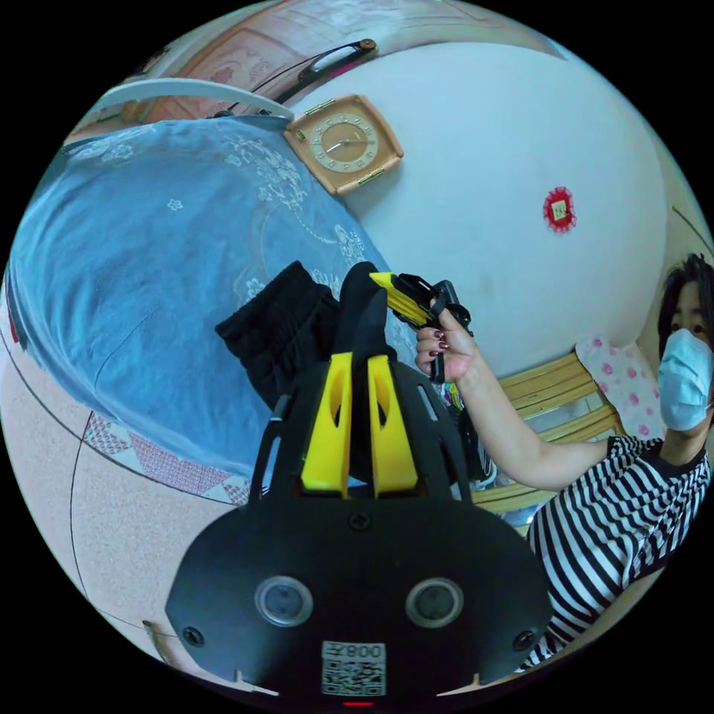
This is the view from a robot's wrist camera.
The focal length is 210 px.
- quick q: pixel column 191, row 260 farther from cam than pixel column 480, row 296?
- no
- distance pixel column 264, row 367 and pixel column 191, row 260
Round it. Reply in plain English.
- Roughly 20 cm in a straight line.
- Check which of pixel column 282, row 325 and pixel column 193, row 347 is farther from the camera. Reply in plain English.
- Pixel column 282, row 325 is further away.
- depth of pixel column 394, row 268
Round it. Reply in plain English.
- Somewhere near 128 cm.
- depth from camera for pixel column 264, row 367
Round it. Reply in plain English.
- I'd estimate 25 cm.
- From where this photo was taken, how far away is pixel column 251, row 522? Round it. Reply in plain English.
- Roughly 4 cm.
